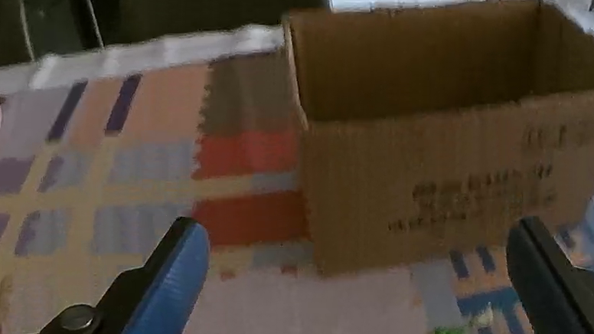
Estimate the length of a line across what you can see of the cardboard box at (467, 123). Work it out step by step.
Physical span ≈ 20.1 cm
Edge pixels: (454, 3), (482, 245)
Span in the image = √((482 − 454)² + (245 − 3)²) = 244 px
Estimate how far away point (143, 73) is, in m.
0.612
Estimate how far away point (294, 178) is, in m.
0.440
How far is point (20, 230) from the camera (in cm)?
37.3
